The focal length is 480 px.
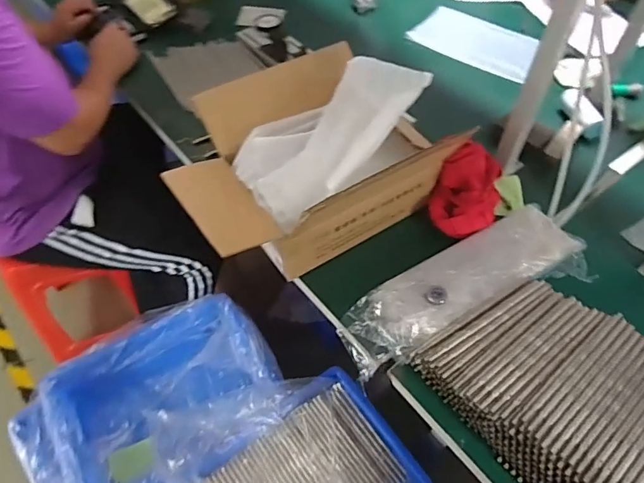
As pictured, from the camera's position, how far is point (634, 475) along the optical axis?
20.06 inches

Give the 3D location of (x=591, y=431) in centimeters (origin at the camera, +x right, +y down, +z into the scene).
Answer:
(29.9, 21.0, 53.2)

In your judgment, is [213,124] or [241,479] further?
[241,479]

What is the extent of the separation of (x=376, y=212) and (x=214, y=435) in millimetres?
528

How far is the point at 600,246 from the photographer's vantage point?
2.612 feet

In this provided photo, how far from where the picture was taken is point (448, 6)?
122.5 centimetres

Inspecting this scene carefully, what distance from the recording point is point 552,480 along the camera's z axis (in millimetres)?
532

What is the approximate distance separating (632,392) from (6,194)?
1034 millimetres

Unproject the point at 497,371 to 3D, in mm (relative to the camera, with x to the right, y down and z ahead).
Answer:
(213, 158, 584)

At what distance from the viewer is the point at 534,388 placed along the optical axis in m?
0.567

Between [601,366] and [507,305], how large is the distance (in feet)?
0.422

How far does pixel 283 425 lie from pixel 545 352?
0.525m

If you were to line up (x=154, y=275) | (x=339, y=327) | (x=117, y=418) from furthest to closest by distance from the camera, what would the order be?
(x=154, y=275) > (x=117, y=418) > (x=339, y=327)

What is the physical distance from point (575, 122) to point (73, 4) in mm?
1079

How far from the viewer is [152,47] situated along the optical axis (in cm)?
109.0

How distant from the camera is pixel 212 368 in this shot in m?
1.097

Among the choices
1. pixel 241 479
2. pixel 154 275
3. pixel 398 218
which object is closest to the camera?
pixel 398 218

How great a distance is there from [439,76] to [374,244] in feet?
1.649

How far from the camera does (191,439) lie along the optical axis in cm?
89.2

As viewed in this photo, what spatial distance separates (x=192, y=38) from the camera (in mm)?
1106

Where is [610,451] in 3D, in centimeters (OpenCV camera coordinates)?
(31.2, 22.7, 52.1)

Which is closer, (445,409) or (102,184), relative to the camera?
(445,409)

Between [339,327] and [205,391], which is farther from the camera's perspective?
[205,391]
